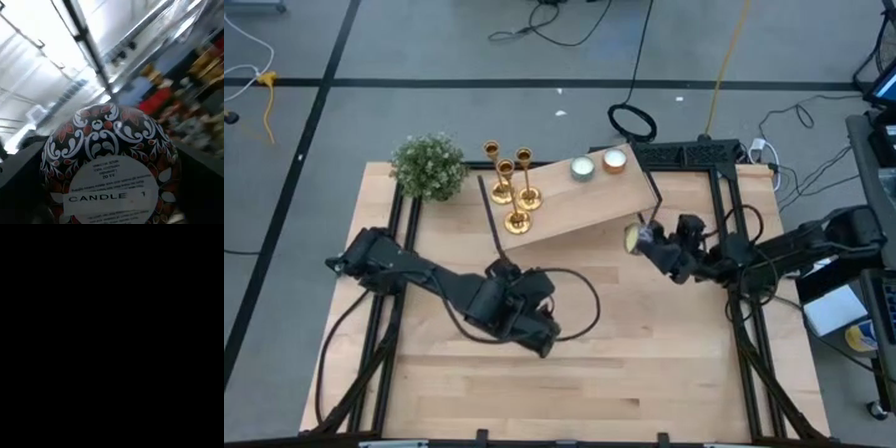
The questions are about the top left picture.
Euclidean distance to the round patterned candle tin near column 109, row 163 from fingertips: 0.035 m.
